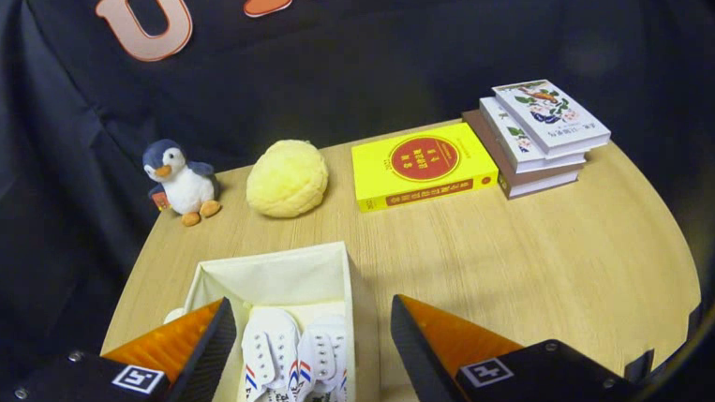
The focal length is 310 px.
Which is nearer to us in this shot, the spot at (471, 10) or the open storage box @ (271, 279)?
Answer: open storage box @ (271, 279)
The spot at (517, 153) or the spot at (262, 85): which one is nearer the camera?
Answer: spot at (517, 153)
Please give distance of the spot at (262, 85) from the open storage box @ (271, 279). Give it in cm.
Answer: 58.5
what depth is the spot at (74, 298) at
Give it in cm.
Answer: 62.4
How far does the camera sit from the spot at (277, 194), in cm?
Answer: 52.6
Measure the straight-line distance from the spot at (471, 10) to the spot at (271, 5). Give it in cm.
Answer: 46.2
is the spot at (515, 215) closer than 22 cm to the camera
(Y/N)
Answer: N
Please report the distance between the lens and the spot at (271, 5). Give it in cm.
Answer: 53.3
